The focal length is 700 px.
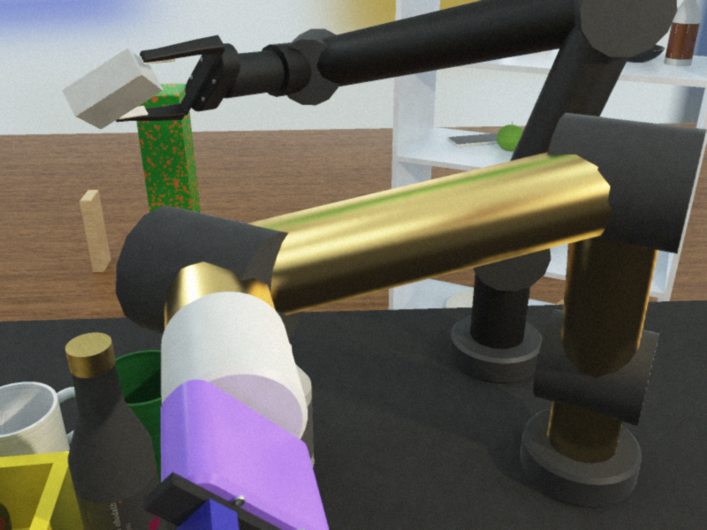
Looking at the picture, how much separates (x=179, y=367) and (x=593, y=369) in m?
0.390

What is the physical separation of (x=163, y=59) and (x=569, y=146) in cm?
45.3

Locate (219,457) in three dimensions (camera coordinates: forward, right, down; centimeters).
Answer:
(27.5, -5.3, 7.6)

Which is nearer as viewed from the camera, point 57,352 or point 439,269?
point 439,269

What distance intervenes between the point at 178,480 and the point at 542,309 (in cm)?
78.5

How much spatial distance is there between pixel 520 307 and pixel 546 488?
215 millimetres

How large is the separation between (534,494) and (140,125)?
1.499 metres

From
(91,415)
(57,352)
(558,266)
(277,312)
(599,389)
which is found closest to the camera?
(277,312)

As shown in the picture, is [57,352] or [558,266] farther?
[558,266]

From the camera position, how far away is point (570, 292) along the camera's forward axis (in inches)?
21.87

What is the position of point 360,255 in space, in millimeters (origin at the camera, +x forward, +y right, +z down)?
(434, 4, -6)

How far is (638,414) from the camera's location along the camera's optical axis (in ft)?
1.947

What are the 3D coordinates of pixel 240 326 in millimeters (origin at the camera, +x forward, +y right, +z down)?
(349, -56, 31)

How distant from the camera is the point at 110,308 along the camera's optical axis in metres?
2.718

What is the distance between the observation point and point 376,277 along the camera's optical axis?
44.4 cm

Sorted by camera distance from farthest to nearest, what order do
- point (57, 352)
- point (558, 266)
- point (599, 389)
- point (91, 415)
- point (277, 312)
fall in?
point (558, 266), point (57, 352), point (599, 389), point (91, 415), point (277, 312)

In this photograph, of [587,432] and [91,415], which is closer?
[91,415]

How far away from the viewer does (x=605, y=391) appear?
0.597 m

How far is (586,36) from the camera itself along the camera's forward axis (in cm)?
64.1

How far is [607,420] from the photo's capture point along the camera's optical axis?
628mm

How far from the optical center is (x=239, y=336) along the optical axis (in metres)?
0.340

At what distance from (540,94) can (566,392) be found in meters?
0.303

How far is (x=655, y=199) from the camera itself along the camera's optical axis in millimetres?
442
